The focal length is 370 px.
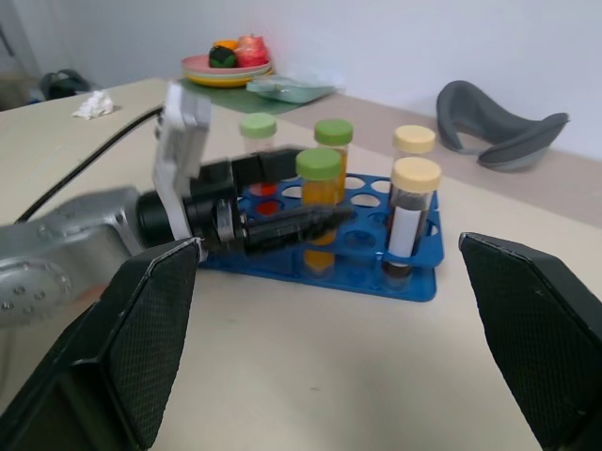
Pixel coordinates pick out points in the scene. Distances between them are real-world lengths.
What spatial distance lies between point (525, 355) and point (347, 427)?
18.3 centimetres

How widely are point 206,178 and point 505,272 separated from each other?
20.1cm

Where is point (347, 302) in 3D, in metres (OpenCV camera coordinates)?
(0.046, 0.060, 0.312)

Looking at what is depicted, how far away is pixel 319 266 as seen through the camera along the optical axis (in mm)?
317

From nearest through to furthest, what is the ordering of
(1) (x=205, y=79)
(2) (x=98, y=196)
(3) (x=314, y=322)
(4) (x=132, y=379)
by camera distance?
(4) (x=132, y=379)
(2) (x=98, y=196)
(3) (x=314, y=322)
(1) (x=205, y=79)

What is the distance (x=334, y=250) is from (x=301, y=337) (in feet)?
0.237

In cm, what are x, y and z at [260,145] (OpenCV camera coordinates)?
(-2.9, -7.7, 33.2)

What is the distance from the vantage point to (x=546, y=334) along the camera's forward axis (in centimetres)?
6.7

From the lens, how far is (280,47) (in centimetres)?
79.2

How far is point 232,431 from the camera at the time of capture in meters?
0.227

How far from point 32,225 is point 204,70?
0.611 m

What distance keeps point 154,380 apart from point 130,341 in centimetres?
1.3

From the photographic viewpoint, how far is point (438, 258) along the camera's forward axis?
286 millimetres

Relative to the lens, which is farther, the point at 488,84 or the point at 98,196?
the point at 488,84

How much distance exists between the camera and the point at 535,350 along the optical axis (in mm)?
70

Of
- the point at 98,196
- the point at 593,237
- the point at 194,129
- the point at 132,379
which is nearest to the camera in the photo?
the point at 132,379

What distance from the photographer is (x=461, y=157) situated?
0.529 metres

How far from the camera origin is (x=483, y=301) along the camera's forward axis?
8.9cm

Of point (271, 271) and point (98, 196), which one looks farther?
point (271, 271)

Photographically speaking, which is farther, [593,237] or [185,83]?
[185,83]

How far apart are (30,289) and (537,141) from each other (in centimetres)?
53.1

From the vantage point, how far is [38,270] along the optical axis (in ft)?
0.675

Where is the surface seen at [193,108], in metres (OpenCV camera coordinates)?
(-0.052, -0.064, 0.192)
